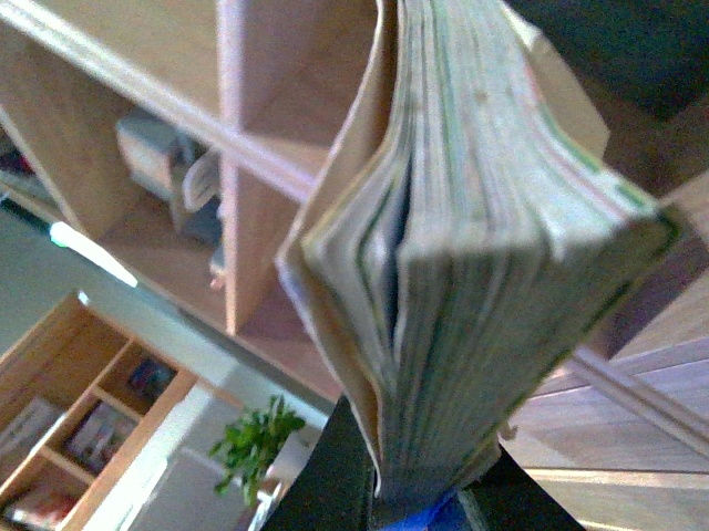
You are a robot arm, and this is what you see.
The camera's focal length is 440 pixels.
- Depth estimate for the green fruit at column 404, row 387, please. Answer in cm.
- Not found
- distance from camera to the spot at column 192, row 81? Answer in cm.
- 38.2 cm
